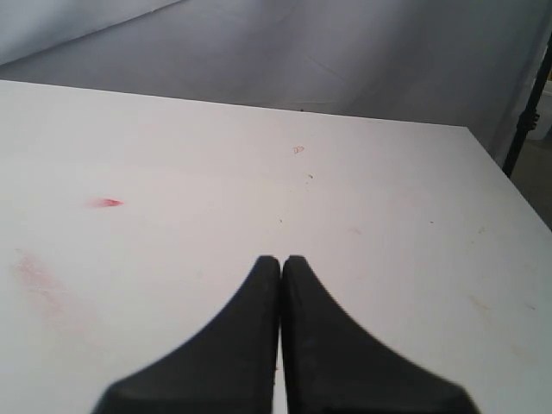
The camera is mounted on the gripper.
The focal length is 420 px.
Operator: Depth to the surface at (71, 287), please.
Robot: ~34.1 centimeters
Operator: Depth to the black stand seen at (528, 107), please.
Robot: ~93.6 centimeters
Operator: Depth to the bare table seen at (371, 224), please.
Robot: ~45.3 centimeters
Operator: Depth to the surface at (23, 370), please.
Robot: ~28.0 centimeters
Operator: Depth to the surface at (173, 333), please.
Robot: ~31.6 centimeters
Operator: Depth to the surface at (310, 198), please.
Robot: ~48.2 centimeters
